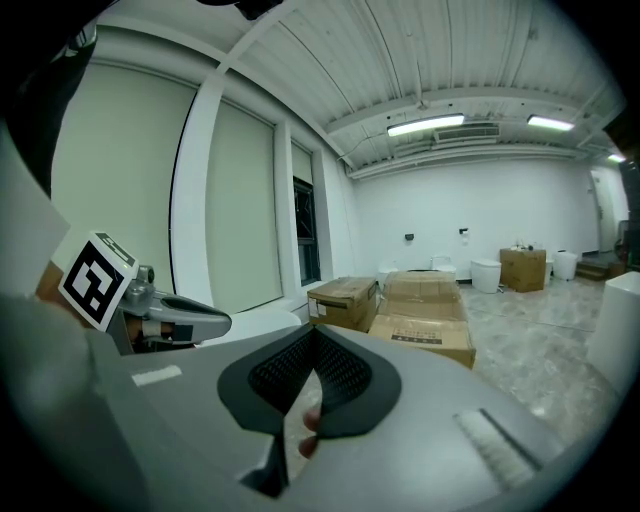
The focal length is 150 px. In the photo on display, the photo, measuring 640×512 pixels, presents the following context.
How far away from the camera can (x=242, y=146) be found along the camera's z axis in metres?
1.187

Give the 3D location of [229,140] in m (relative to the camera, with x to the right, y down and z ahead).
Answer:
(-0.798, -1.019, 1.065)

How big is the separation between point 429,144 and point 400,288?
2745 mm

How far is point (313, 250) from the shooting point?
7.352 ft

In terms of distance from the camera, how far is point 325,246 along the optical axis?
2168 mm

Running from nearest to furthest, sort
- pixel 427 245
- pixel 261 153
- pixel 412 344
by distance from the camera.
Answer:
pixel 412 344, pixel 261 153, pixel 427 245

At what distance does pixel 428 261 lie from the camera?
2512 millimetres

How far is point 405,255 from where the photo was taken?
2732 millimetres

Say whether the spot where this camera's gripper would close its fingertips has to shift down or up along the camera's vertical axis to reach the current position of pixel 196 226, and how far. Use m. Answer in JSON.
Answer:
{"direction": "up", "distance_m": 0.217}

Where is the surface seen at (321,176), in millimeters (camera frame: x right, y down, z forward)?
(54, -1149, 2126)

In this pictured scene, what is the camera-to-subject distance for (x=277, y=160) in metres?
1.493

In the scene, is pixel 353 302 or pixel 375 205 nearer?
pixel 353 302

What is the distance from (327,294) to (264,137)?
5.844 feet

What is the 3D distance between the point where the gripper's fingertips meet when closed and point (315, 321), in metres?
1.312

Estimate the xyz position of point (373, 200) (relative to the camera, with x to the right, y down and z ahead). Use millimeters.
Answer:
(1160, -1100, 2965)

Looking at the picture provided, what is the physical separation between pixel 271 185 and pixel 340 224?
1279 mm

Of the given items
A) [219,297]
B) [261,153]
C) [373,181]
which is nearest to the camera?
[219,297]

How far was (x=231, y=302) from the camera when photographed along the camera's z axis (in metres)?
1.085

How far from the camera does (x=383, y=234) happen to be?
9.563 feet

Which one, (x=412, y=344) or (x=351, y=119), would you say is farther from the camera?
(x=351, y=119)

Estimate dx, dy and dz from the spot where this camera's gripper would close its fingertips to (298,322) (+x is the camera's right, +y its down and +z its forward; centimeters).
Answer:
(-10.6, 35.2, 72.8)

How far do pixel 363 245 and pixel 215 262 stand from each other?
2741 mm

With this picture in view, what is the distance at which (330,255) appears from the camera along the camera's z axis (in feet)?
7.004

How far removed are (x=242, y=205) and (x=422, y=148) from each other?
300.2cm

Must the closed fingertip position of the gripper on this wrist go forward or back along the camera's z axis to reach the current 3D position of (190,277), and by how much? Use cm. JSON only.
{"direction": "forward", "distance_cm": 63.1}

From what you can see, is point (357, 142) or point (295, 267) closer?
point (295, 267)

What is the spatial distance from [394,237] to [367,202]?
0.919 metres
